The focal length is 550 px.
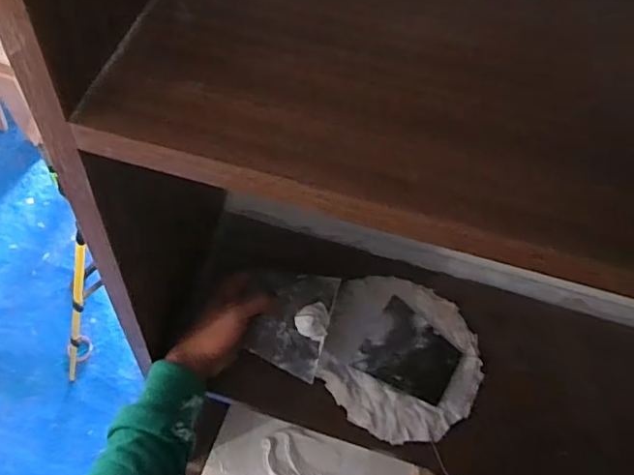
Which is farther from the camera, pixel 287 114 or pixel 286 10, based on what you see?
pixel 286 10

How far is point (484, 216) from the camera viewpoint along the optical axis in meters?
0.26

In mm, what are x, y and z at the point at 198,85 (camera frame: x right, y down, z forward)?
(-62, -80, 277)

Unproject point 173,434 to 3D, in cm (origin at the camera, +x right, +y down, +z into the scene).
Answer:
(-13.4, 18.1, 51.3)

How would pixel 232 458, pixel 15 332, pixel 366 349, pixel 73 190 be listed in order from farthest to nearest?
pixel 15 332, pixel 232 458, pixel 366 349, pixel 73 190

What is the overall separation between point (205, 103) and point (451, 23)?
159mm

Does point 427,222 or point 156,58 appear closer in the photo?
point 427,222

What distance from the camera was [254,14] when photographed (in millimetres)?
318

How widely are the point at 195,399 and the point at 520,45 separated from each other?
0.43 m

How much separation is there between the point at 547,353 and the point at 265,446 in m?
0.66

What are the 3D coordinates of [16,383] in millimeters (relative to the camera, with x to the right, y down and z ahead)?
(-1022, 497, 1815)

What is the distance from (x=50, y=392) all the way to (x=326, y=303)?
162.6 cm

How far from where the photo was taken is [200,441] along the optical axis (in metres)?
1.10

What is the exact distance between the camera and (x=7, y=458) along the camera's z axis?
1.73m

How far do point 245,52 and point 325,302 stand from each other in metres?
0.35

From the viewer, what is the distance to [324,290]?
1.967ft

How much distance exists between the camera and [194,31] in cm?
29.9

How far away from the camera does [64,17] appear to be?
22.5cm

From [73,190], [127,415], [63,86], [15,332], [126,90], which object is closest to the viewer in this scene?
[63,86]

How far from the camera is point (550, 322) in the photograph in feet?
2.05

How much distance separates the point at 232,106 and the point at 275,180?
0.168 feet

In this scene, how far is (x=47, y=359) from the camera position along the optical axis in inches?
74.37
